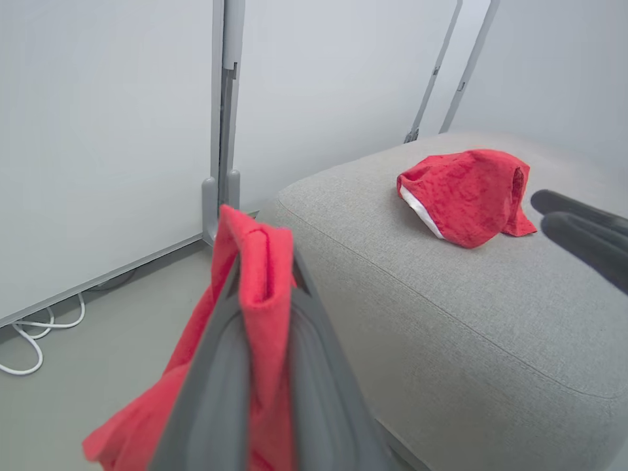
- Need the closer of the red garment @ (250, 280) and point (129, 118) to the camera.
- the red garment @ (250, 280)
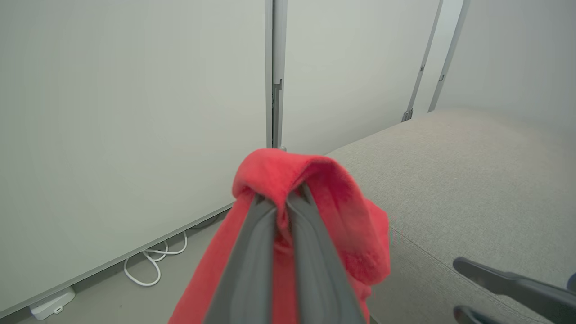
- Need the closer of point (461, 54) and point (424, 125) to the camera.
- point (424, 125)
